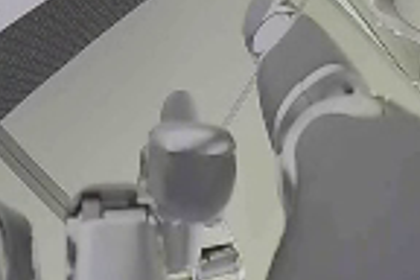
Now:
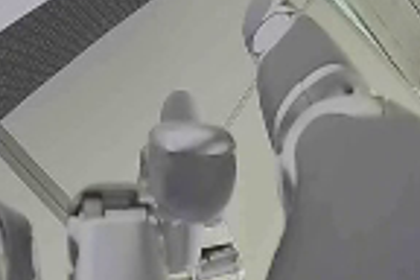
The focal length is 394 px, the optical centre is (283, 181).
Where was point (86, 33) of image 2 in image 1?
[83, 33]
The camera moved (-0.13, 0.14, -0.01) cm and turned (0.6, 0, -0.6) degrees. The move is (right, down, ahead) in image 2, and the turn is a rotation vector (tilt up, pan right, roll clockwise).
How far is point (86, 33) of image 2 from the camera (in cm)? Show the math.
Same point in image 1: (83, 33)
Lens distortion: too large to triangulate
Depth by eye ≈ 38.7 cm
